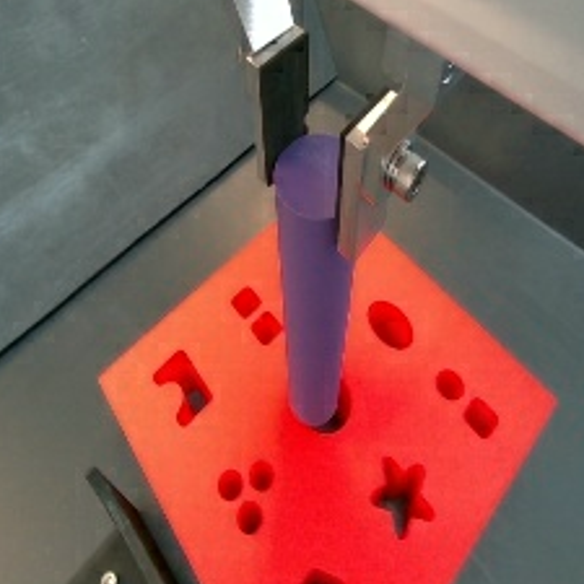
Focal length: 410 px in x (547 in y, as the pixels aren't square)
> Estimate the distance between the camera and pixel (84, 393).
Around 33.9 cm.
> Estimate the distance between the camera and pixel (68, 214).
Around 38.0 cm.
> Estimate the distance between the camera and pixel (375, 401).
Around 27.6 cm.
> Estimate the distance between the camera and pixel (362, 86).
Around 50.0 cm.
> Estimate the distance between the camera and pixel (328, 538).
Around 24.0 cm.
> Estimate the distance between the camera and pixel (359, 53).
Around 48.2 cm.
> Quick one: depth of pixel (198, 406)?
Somewhere near 32.0 cm.
